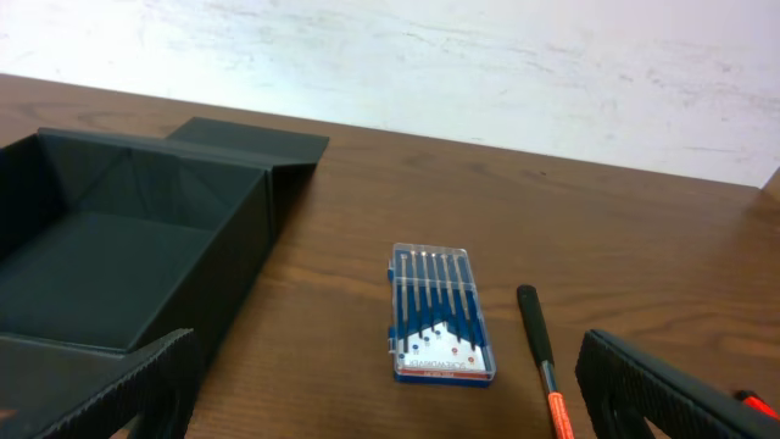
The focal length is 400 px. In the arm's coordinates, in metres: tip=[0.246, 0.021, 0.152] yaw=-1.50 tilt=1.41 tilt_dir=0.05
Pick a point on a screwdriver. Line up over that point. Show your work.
Screwdriver: at (527, 292)
Spot straight below the gripper: below the picture
Error right in the picture ≈ 0.139 m
Error up in the picture ≈ 0.194 m
Picture right, in the arm's axes = (cos(yaw), sin(yaw)) = (cos(-1.50), sin(-1.50)) = (0.071, -0.997)
Picture up, in the arm's axes = (-sin(yaw), cos(yaw)) = (0.997, 0.071)
Move = error right × picture right + error up × picture up = 0.139 × (0.071, -0.997) + 0.194 × (0.997, 0.071) = (0.203, -0.125) m
Target = tip + move = (0.246, 0.021) + (0.203, -0.125) = (0.449, -0.104) m
Length of the move = √(0.203² + (-0.125)²) = 0.238 m
Lined up already (within 0.02 m)? 0.238 ≥ 0.02, so no
